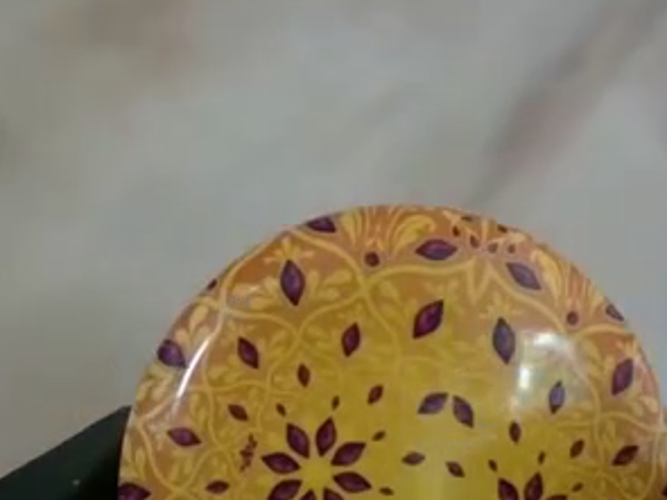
[request] Who's closer to the camera, the spot at (84, 342) or the spot at (188, 403)?
[reply] spot at (188, 403)
[request] I need the actual distance from the spot at (5, 109) to the spot at (150, 444), not the on-screen one. In centimeters, please. Number only.
[reply] 11.2
[request] How far apart, point to point, are the spot at (84, 342) and the spot at (627, 250) (centimeters)? Number only.
[reply] 17.4
